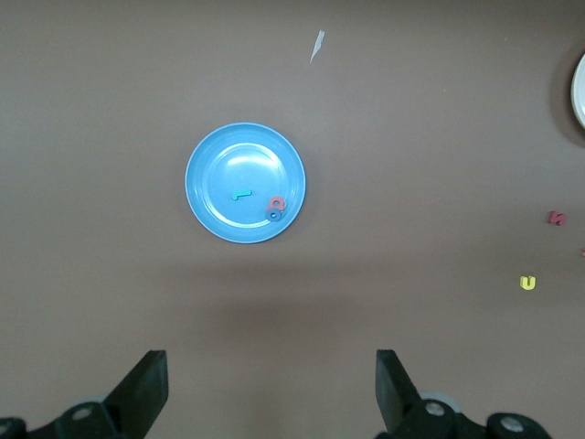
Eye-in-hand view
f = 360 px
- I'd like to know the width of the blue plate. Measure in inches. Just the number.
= 8
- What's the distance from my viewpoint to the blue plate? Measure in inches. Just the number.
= 23
